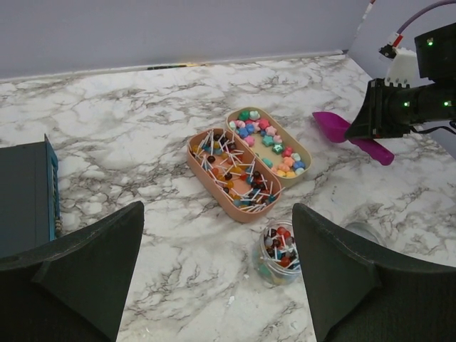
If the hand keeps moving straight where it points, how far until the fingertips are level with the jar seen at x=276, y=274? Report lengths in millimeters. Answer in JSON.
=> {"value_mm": 63}
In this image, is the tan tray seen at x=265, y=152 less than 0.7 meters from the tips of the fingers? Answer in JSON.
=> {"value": true}
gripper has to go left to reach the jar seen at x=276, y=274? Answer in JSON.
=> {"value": false}
